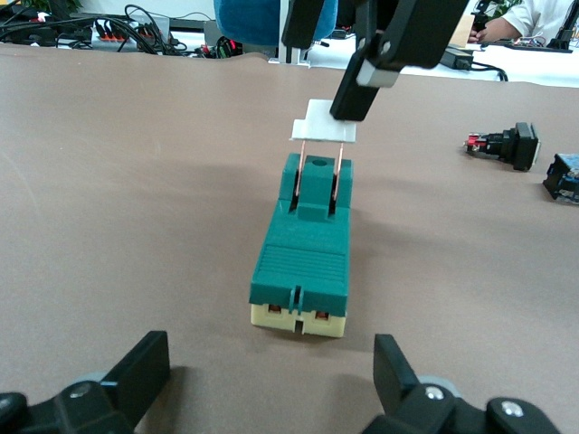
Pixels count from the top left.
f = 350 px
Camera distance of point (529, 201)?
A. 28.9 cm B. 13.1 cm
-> A.
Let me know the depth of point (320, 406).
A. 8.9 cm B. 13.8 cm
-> B.
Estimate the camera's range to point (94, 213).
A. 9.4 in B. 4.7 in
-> A.
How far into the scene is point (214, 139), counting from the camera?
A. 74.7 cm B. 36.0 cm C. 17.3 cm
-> B.
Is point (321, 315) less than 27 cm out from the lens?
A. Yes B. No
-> A.
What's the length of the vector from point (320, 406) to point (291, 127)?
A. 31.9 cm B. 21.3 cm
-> A.
